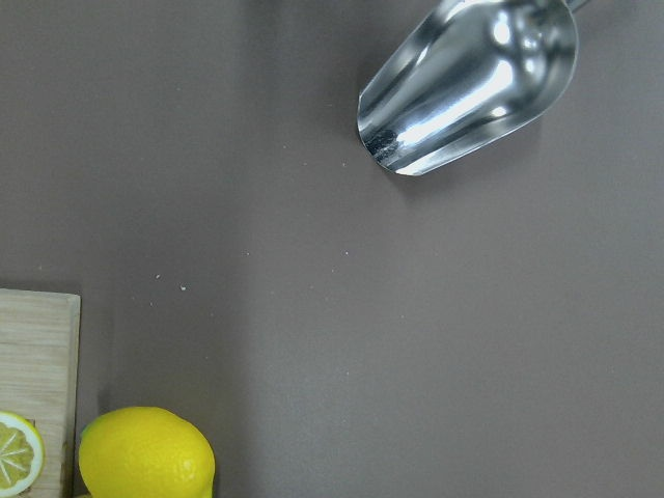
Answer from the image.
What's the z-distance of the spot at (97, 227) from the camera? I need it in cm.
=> 33.7cm
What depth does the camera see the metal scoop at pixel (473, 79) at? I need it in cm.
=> 31.7cm
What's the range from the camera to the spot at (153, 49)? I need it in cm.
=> 33.4cm
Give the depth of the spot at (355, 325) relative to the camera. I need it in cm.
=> 34.8cm
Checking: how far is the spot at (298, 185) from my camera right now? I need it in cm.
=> 34.2cm
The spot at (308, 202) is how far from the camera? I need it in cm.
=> 34.3cm
